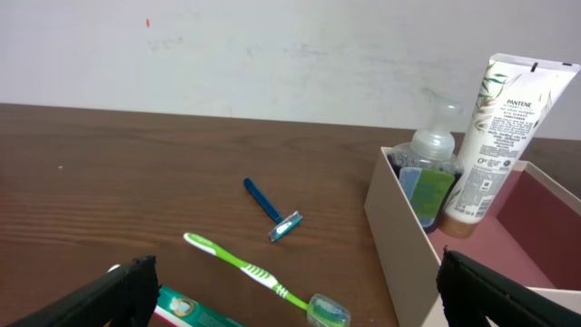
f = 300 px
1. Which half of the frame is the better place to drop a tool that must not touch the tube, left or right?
Left.
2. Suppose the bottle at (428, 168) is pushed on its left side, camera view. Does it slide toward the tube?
Yes.
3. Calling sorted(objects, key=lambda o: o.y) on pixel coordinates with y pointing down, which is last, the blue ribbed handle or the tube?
The blue ribbed handle.
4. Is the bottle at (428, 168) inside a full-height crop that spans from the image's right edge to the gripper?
Yes.
